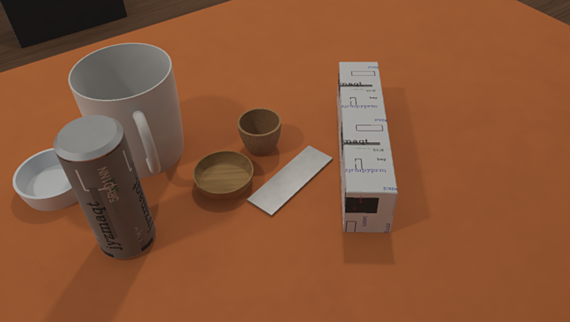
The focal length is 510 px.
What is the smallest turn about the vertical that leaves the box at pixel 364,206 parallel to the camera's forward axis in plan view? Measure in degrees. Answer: 4
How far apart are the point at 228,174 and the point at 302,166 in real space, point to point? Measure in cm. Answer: 7.9
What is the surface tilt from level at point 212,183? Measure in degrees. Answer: 0
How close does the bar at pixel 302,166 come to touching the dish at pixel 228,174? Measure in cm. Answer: 0.8
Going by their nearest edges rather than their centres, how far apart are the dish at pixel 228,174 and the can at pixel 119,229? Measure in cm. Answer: 5.4
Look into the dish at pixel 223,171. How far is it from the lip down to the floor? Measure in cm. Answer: 1.3
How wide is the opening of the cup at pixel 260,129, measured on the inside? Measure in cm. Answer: 4.3
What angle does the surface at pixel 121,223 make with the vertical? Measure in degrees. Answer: 0
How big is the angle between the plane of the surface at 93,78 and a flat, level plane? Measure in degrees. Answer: 89
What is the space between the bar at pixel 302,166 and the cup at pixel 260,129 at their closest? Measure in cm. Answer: 2.4
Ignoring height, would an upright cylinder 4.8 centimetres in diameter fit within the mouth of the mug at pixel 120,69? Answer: Yes
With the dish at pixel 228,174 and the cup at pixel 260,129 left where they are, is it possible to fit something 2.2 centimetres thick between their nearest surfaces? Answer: No
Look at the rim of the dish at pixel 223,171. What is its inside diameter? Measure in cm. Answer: 6.0
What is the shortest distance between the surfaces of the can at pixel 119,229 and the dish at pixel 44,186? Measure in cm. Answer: 5.1
